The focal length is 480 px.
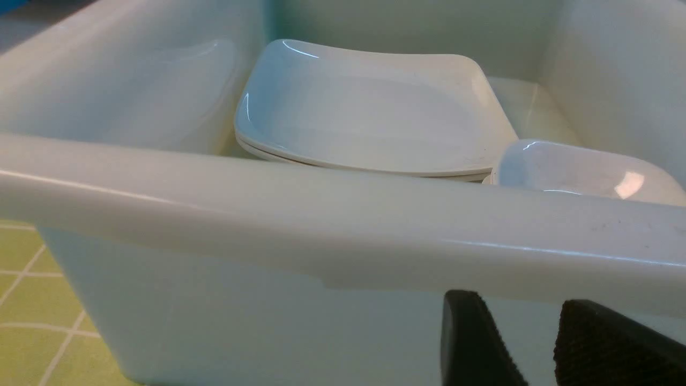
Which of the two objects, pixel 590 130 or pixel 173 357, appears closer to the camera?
pixel 173 357

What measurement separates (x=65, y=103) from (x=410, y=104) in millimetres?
334

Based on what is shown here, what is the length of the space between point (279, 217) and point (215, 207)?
17 mm

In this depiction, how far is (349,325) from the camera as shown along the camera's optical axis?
0.553 ft

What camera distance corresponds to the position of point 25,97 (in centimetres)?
18.0

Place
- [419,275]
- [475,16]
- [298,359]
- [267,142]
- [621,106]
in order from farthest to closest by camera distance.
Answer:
[475,16]
[621,106]
[267,142]
[298,359]
[419,275]

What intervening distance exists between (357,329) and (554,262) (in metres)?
0.077

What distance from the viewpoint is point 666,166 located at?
354mm

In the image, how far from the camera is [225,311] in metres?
0.177

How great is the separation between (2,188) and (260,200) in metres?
0.070

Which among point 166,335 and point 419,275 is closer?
point 419,275

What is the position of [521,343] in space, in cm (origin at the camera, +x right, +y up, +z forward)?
(5.5, -4.5, 15.1)

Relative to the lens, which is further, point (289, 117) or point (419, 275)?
point (289, 117)

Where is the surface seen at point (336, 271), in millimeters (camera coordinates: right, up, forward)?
(-2, -19, 129)

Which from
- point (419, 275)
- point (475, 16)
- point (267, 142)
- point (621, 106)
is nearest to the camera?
point (419, 275)

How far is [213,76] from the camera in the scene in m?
0.380

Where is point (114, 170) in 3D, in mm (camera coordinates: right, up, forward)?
(-65, 8, 136)

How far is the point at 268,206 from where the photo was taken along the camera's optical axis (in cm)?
12.9

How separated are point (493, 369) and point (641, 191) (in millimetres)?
303

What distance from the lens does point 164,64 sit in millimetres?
294

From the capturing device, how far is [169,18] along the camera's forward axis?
11.70 inches

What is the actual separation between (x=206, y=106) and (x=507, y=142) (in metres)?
0.251

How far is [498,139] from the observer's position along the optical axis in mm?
426
